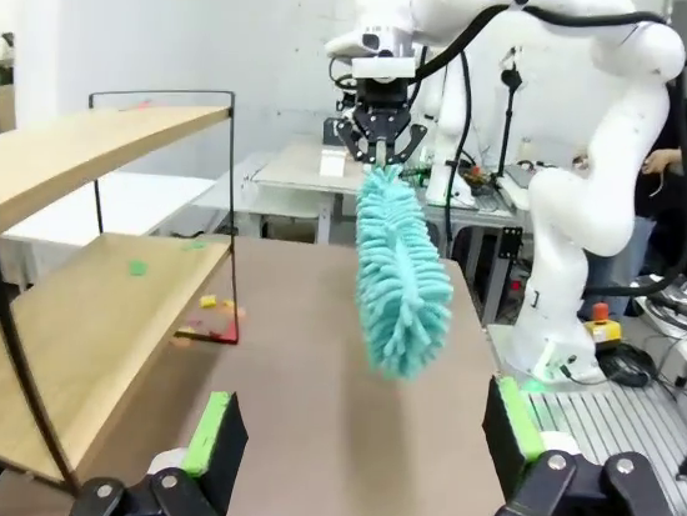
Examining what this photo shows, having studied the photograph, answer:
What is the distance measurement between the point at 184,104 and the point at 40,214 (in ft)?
6.54

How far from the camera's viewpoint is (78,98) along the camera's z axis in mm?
1695

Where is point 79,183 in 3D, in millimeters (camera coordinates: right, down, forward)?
(-161, -47, 240)

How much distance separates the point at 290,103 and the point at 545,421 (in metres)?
2.95

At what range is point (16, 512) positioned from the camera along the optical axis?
32.4 cm

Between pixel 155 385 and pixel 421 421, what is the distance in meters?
0.35

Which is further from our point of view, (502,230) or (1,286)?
(502,230)

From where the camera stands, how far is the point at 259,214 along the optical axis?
6.378 feet

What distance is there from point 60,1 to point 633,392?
2314mm

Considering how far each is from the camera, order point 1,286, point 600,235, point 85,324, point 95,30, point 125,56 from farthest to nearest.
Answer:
point 125,56 → point 95,30 → point 600,235 → point 85,324 → point 1,286

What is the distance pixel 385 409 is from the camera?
54.7 cm

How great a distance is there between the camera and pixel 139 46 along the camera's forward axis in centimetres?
213.8

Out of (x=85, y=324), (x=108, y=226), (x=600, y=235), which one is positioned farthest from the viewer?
(x=108, y=226)

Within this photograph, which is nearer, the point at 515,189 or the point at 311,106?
the point at 515,189

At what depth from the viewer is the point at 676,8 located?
2532 mm

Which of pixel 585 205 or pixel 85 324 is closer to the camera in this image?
pixel 85 324

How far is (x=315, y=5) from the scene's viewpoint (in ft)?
9.46

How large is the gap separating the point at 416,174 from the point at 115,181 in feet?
4.67

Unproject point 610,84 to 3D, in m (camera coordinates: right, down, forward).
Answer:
(2.098, -1.382, 2.944)

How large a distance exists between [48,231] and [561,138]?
3.37m

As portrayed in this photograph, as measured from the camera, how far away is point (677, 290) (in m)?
0.96

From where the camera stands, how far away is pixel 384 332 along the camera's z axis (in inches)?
12.84

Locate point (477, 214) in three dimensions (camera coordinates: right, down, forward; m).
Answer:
(0.547, -0.180, 1.774)
